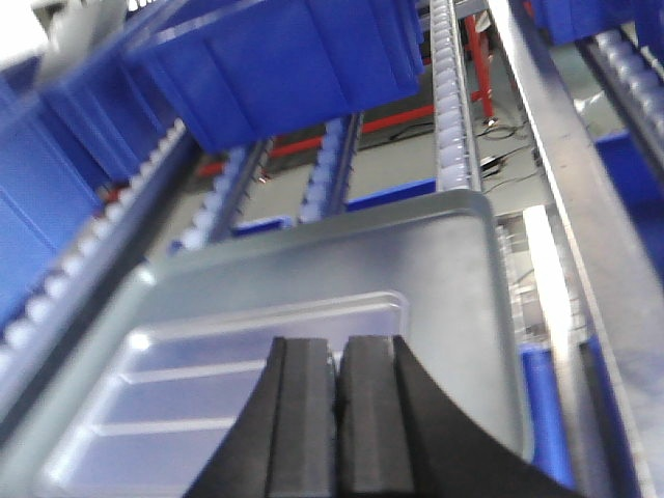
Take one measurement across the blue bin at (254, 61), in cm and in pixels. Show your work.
Actual size ≈ 33.1 cm
Opposite edges: (160, 88), (412, 16)
Apparent size = sqrt((412 - 160)^2 + (88 - 16)^2) = 262 px
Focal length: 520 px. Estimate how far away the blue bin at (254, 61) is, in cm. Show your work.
Depth = focal length * actual size / apparent size = 520 * 33.1 / 262 = 65.7 cm
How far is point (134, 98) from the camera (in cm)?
82.6
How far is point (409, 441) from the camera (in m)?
0.08
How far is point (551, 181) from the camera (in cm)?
38.3
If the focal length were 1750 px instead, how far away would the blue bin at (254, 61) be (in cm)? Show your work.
Depth = focal length * actual size / apparent size = 1750 * 33.1 / 262 = 221.1 cm
